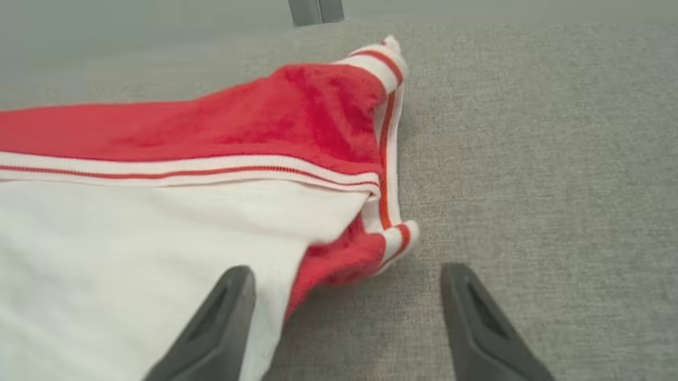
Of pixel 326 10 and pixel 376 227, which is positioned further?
pixel 326 10

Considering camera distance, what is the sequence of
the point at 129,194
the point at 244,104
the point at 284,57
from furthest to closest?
the point at 284,57
the point at 244,104
the point at 129,194

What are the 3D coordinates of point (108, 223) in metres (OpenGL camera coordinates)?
(-0.072, -0.010, -0.143)

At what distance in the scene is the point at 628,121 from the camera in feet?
0.667

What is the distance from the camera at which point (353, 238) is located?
147 millimetres

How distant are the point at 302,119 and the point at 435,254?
78mm

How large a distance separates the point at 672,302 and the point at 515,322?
1.85 inches

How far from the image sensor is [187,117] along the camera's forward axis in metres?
0.200

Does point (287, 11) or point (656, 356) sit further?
point (287, 11)

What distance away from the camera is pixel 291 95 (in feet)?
0.657

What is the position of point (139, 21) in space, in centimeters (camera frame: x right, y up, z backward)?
(-28.5, 24.1, -68.5)

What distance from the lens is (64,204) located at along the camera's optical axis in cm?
14.7

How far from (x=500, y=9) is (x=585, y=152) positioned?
6.62 inches

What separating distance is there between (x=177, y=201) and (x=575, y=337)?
0.130 m

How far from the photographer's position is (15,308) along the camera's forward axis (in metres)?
0.126

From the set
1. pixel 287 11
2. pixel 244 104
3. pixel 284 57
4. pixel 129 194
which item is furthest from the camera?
pixel 287 11

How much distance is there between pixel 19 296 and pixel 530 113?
8.28 inches

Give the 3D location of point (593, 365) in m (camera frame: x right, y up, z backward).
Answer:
(0.072, -0.050, -0.129)

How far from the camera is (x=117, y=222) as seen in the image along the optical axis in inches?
5.67

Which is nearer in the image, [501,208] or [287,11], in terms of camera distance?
[501,208]

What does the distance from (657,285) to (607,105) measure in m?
0.100

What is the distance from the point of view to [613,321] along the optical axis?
5.39 inches

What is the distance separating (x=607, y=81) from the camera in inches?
9.06
